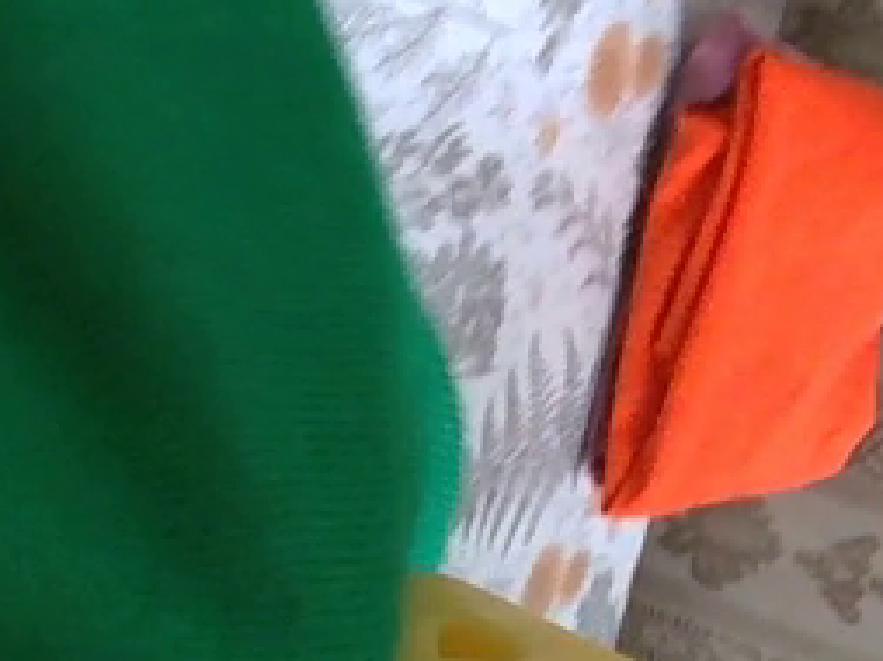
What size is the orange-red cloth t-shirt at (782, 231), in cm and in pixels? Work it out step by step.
True span ≈ 21.1 cm
Edge pixels: (683, 513), (840, 70)
Span in pixels = sqrt((840 - 683)^2 + (513 - 70)^2) = 470 px
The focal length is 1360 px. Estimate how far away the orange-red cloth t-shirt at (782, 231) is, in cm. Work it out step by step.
Distance = focal length * true span / span in pixels = 1360 * 21.1 / 470 = 61.1 cm
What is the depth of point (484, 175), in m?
0.48
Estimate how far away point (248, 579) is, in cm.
6.7
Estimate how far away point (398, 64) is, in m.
0.41
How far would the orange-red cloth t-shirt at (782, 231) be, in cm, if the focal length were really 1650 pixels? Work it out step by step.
Distance = focal length * true span / span in pixels = 1650 * 21.1 / 470 = 74.1 cm
